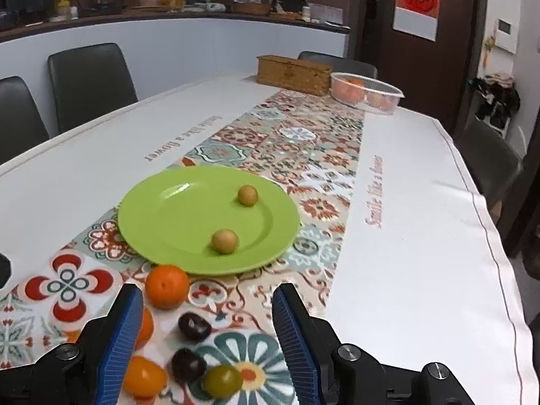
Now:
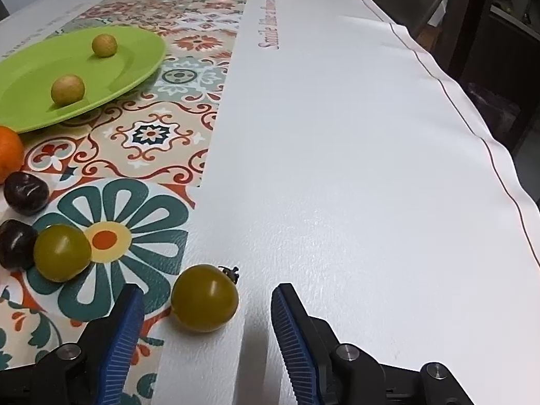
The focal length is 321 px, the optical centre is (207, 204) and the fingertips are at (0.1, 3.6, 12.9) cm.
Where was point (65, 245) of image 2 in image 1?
[228, 377]
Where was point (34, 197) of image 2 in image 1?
[202, 334]
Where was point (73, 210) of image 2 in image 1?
[226, 348]
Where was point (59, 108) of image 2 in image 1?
[216, 257]
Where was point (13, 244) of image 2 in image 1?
[190, 367]
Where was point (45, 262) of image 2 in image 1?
[212, 384]
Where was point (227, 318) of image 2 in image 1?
out of view
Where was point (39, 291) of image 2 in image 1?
[196, 397]
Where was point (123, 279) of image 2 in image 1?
[256, 403]
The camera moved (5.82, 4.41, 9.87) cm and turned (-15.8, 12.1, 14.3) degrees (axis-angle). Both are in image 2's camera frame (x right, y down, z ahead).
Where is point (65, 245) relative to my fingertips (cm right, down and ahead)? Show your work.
Same point in image 1: (228, 377)
Lens distortion: too large to triangulate
Estimated depth ≈ 13.4 cm
Right of the camera ≈ -6.4 cm
Down from the camera ≈ 1.9 cm
Offset = (right, down, depth) − fingertips = (-6.4, 1.9, 13.4) − (0.1, 3.6, 12.9) = (-6.5, -1.7, 0.5) cm
Would the fingertips close on that exact spot? no
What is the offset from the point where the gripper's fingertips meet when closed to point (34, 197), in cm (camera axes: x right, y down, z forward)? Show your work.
Same point in image 1: (202, 334)
Lens distortion: too large to triangulate
Estimated depth ≈ 16.1 cm
Right of the camera ≈ -9.7 cm
Down from the camera ≈ -0.4 cm
Offset = (right, down, depth) − fingertips = (-9.7, -0.4, 16.1) − (0.1, 3.6, 12.9) = (-9.8, -4.0, 3.2) cm
Would the fingertips close on that exact spot? no
